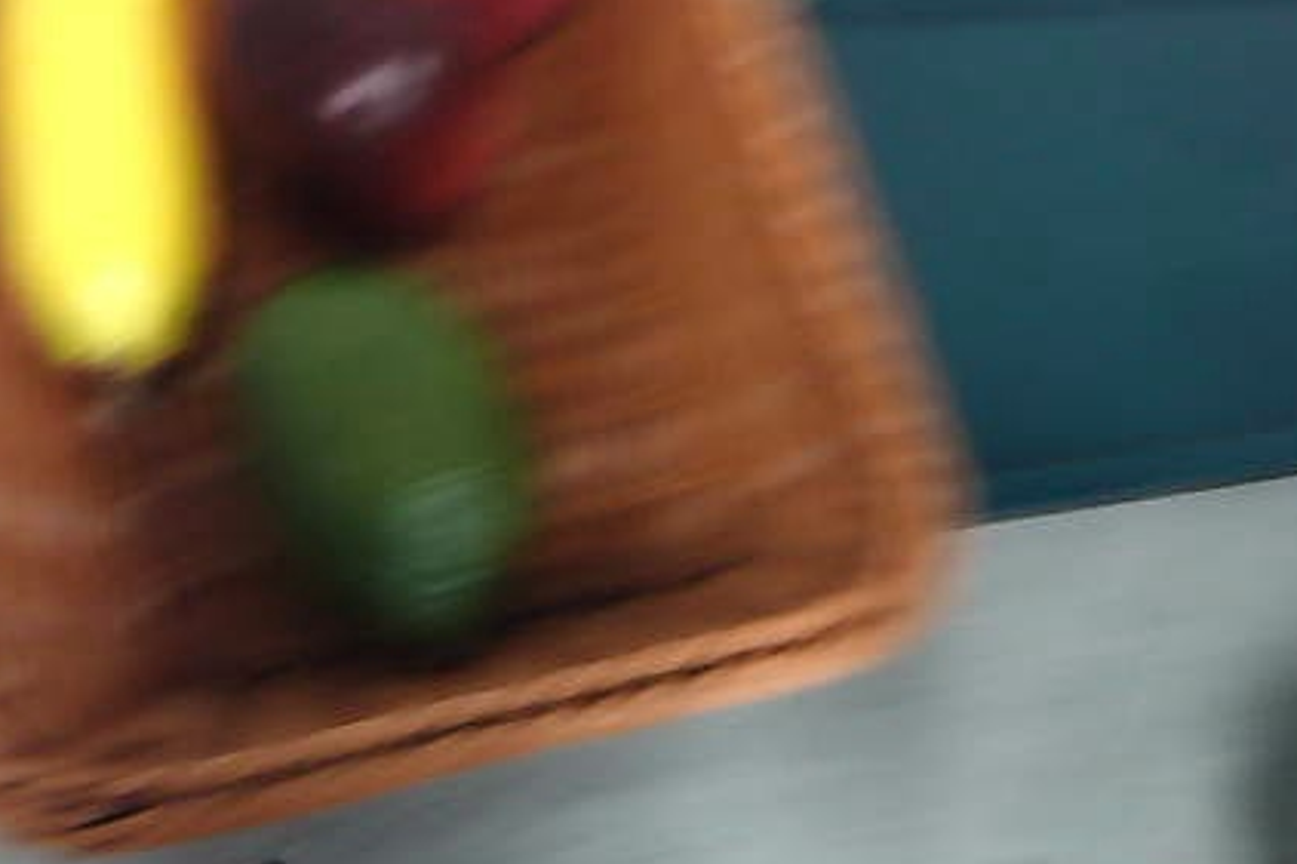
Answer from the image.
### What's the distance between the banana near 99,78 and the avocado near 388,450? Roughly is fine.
10 cm.

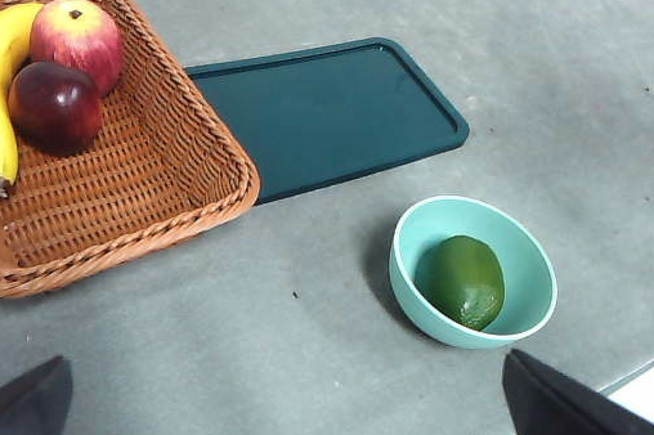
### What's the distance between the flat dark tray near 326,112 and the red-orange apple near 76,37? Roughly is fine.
23 cm.

